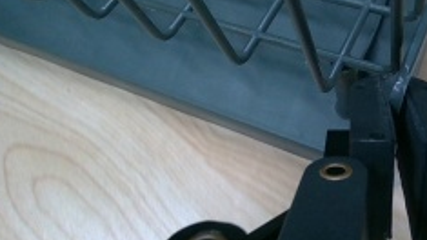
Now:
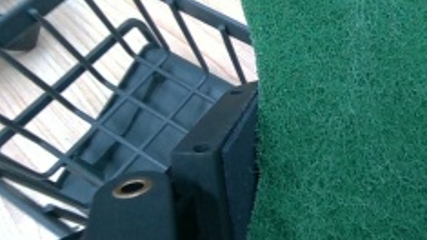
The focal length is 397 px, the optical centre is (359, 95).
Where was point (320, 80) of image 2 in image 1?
out of view
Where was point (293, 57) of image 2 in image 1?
out of view
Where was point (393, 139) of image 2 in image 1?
out of view
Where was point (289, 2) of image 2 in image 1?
out of view
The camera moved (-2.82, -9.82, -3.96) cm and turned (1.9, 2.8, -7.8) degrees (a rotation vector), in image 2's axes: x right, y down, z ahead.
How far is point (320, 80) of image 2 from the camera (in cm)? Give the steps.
Same point in image 1: out of view, so can't triangulate
Depth by eye ≈ 7.9 cm
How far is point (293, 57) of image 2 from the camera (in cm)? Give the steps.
Same point in image 1: out of view, so can't triangulate
Depth by eye ≈ 8.1 cm
